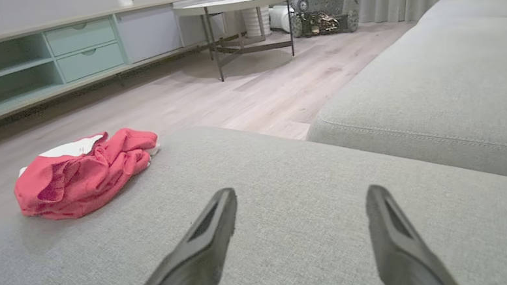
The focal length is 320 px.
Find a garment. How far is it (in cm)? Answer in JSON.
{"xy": [74, 175], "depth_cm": 38.8}
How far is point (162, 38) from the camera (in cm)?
238.3
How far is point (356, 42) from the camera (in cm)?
277.8
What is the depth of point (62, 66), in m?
1.847
